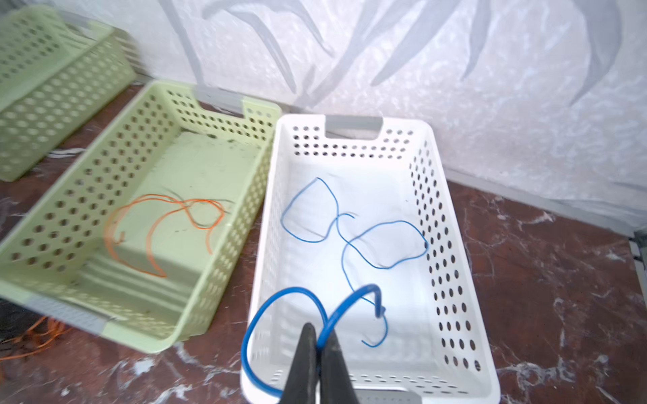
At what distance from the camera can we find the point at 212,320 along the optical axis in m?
0.28

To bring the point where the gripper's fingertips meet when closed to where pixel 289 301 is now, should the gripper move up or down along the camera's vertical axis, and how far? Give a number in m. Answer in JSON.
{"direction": "down", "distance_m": 0.063}

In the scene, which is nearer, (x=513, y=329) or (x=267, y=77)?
(x=513, y=329)

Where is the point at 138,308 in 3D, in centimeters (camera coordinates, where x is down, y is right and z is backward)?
(12.0, -21.5, -27.7)

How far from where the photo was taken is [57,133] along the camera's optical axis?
38.0cm

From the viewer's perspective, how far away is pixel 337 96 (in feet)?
1.24

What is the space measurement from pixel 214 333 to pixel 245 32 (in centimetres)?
39.8

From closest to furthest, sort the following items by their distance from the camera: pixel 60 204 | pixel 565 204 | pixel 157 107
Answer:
1. pixel 60 204
2. pixel 157 107
3. pixel 565 204

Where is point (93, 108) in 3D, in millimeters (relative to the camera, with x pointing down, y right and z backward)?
(-162, -405, -415)

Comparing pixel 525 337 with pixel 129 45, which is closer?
pixel 525 337

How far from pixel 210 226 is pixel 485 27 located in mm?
403

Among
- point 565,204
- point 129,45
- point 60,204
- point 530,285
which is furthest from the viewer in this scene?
point 129,45

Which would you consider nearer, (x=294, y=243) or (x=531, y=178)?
(x=294, y=243)

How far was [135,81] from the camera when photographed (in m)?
0.47

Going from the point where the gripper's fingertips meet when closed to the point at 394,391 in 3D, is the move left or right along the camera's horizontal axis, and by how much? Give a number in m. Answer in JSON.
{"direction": "right", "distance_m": 0.067}

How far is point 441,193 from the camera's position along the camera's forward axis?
0.27m

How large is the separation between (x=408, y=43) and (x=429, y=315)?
315 mm

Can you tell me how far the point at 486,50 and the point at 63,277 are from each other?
0.57 meters

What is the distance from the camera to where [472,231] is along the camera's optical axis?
1.095 feet

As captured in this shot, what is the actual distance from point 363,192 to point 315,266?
130 millimetres

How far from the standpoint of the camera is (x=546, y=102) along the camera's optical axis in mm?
281

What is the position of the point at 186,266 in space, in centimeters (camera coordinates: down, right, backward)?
(7.8, -16.9, -30.0)

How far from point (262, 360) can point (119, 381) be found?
6.64 inches

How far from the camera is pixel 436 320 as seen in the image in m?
0.27

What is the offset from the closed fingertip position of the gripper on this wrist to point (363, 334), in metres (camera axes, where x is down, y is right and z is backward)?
(0.094, 0.058, -0.175)

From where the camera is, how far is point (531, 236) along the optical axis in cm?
33.2

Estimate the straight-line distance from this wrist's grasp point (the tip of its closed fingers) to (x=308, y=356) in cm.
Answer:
2.2
